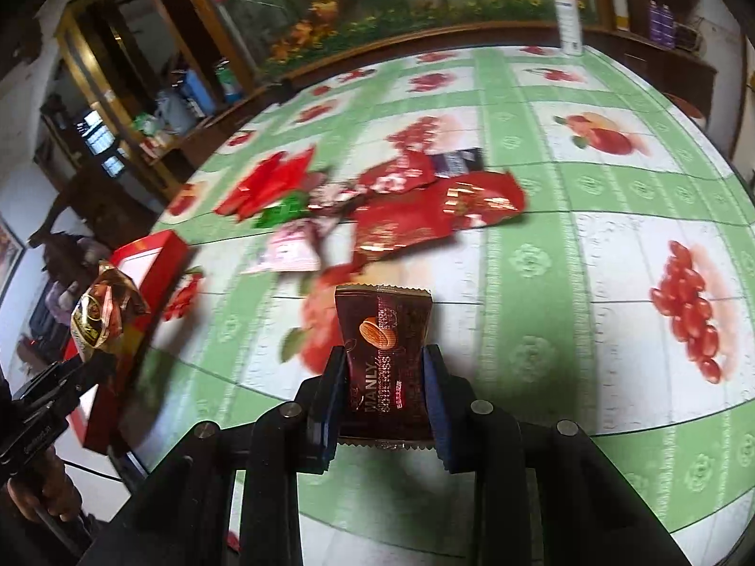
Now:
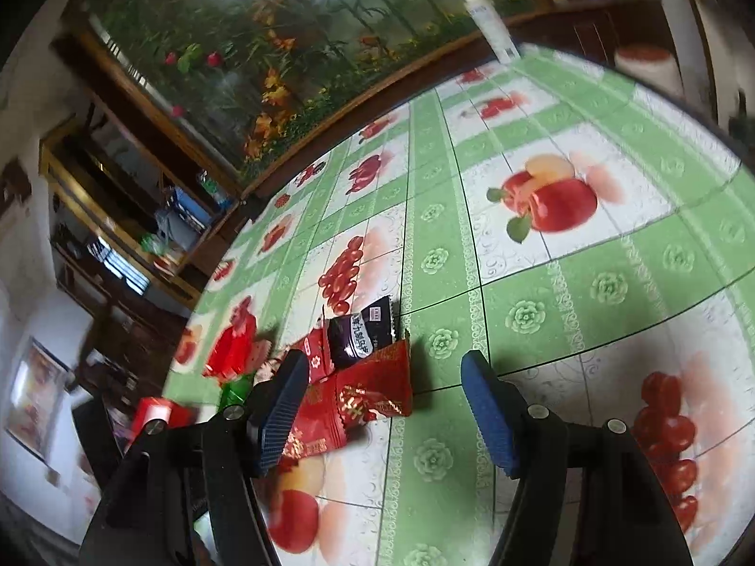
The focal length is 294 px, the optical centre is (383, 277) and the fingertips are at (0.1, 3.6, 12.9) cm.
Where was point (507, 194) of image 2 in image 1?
[569, 123]
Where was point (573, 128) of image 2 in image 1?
[619, 109]
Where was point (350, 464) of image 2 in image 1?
[439, 265]
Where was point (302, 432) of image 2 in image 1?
[396, 224]
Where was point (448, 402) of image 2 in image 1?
[538, 221]
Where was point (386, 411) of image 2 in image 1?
[494, 211]
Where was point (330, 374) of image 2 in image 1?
[431, 183]
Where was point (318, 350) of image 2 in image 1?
[416, 165]
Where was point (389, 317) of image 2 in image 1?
[480, 161]
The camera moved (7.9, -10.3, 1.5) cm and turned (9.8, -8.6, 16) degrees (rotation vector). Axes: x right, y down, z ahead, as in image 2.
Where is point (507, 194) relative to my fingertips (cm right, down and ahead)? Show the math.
Match in image 1: (569, 123)
Lens distortion: too large to triangulate
Estimated depth ≈ 20.4 cm
Right of the camera ≈ 9.5 cm
Down from the camera ≈ -6.4 cm
Offset = (right, down, depth) − fingertips = (9.5, -6.4, 20.4) − (0.1, 3.6, 12.9) = (9.4, -10.0, 7.5) cm
Between the fingers? no
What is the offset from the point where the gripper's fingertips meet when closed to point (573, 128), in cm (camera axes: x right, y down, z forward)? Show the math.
Match in image 1: (619, 109)
Lens distortion: too large to triangulate
Estimated depth ≈ 19.8 cm
Right of the camera ≈ 17.2 cm
Down from the camera ≈ -13.5 cm
Offset = (right, down, depth) − fingertips = (17.2, -13.5, 19.8) − (0.1, 3.6, 12.9) = (17.1, -17.1, 6.9) cm
Between the fingers? no
